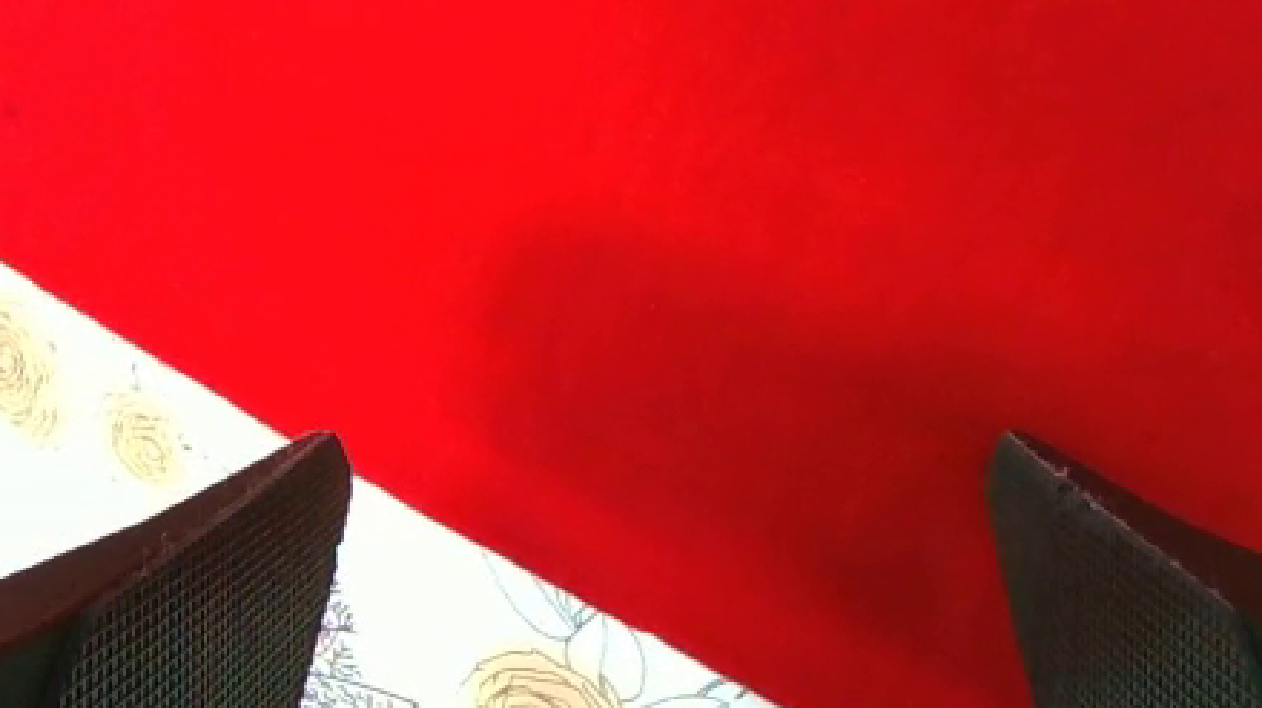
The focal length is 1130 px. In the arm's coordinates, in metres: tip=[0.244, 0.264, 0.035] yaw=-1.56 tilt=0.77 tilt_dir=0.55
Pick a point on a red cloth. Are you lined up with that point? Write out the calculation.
Red cloth: at (669, 75)
Where the gripper would land if it went straight down: (732, 414)
Offset right in the picture ≈ -0.009 m
Offset up in the picture ≈ 0.049 m
Picture right, in the arm's axes = (cos(yaw), sin(yaw)) = (cos(-1.56), sin(-1.56)) = (0.011, -1.000)
Picture up, in the arm's axes = (-sin(yaw), cos(yaw)) = (1.000, 0.011)
Move = offset right * picture right + offset up * picture up = -0.009 * (0.011, -1.000) + 0.049 * (1.000, 0.011) = (0.049, 0.010) m
New position = tip + move = (0.244, 0.264) + (0.049, 0.010) = (0.293, 0.274) m
Length of the move = sqrt(0.049^2 + 0.010^2) = 0.050 m
Lined up (within 0.02 m)? 0.050 >= 0.02, so no
